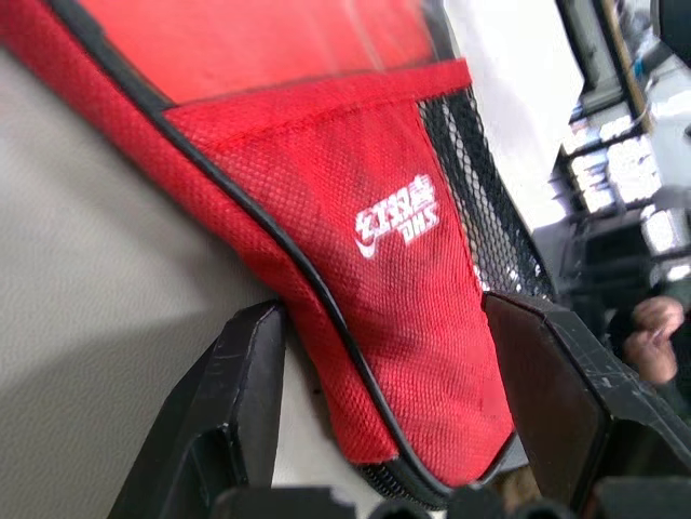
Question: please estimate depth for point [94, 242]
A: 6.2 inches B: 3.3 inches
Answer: B: 3.3 inches

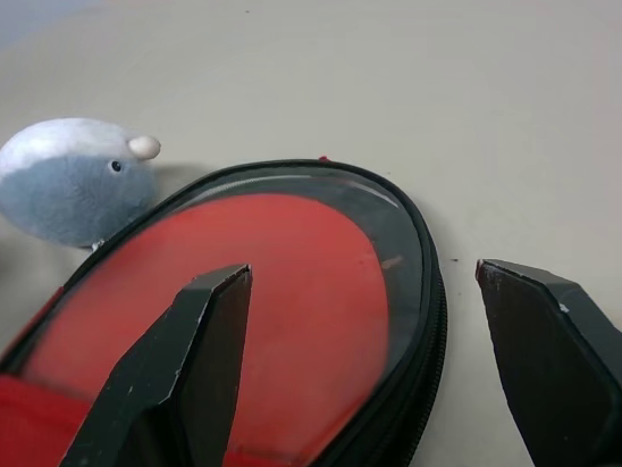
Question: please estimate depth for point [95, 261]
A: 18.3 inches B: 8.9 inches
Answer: B: 8.9 inches

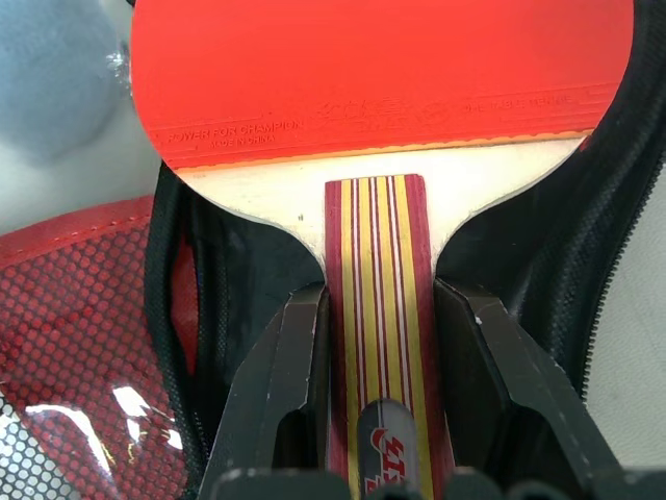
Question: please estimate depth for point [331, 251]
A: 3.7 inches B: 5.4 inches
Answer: A: 3.7 inches

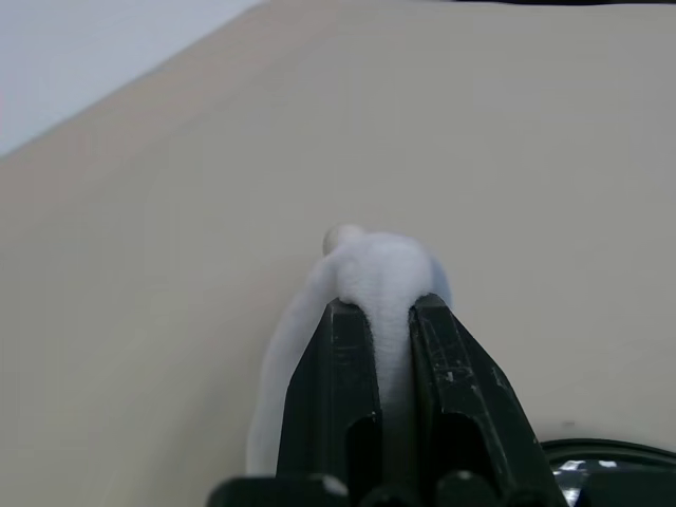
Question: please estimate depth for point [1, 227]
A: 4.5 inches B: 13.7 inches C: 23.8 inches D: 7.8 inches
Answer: B: 13.7 inches

